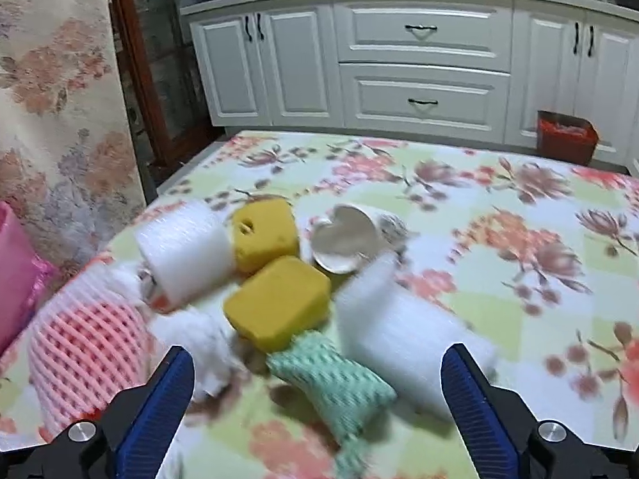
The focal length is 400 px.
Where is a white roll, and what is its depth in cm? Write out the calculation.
Pixel: (186, 246)
Edge pixels: (148, 271), (228, 234)
Size in the image = sqrt((228 - 148)^2 + (271 - 234)^2) = 88 px
True size ≈ 6.9 cm
Distance = focal length * true size / size in the image = 400 * 6.9 / 88 = 31.4 cm
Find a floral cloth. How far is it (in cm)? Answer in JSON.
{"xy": [637, 310], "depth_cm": 23.6}
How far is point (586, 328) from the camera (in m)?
0.23
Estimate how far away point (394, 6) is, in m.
1.33
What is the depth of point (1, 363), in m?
0.27
